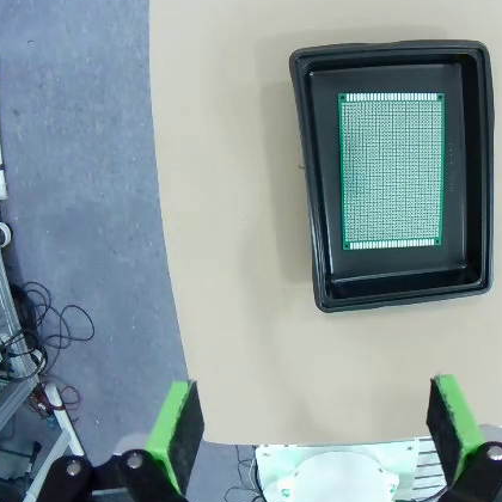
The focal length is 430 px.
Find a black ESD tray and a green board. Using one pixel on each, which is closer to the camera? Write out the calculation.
Black ESD tray: at (353, 279), depth ~ 34.3 cm
Green board: at (392, 130), depth ~ 30.5 cm
Comparison: 30.5 < 34.3
Closer: green board
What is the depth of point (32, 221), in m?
1.200
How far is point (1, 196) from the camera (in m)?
1.139
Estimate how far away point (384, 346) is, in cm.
37.0
